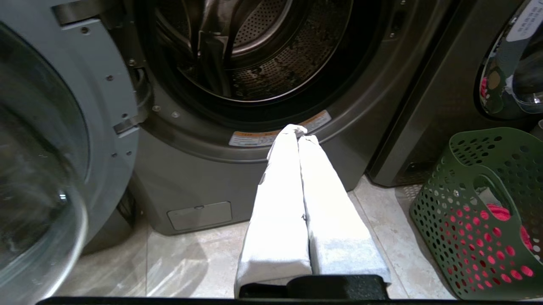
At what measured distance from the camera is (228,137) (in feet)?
1.944

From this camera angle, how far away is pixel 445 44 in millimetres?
574

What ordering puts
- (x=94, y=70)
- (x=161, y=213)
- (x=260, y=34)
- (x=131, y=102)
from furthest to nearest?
1. (x=260, y=34)
2. (x=161, y=213)
3. (x=131, y=102)
4. (x=94, y=70)

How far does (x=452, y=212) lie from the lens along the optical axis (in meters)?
0.683

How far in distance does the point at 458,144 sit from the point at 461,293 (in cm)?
38.6

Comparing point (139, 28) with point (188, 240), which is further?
point (188, 240)

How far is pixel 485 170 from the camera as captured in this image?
1.867 ft

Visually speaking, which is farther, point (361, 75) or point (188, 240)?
point (188, 240)

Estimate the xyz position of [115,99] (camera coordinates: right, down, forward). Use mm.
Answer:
(-200, -70, 355)

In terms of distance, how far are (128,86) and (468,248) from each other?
0.776 meters

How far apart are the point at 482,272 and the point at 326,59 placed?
0.605 metres

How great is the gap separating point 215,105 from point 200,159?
0.387ft

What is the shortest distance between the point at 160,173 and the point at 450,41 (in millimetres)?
657

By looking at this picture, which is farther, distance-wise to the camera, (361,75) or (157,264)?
(157,264)

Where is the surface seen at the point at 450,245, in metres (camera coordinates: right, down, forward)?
(0.461, 0.235, 0.704)

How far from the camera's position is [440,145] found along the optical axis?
2.629 feet

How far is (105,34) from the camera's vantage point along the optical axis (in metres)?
0.311

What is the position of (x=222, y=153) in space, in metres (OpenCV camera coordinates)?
(-0.105, -0.001, 0.599)

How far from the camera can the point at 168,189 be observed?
623 millimetres

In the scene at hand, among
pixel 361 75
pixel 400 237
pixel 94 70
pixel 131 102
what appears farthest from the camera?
pixel 400 237

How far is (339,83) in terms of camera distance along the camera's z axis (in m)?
0.599

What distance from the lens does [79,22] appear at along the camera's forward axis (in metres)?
0.291

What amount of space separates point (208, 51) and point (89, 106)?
66.6 cm
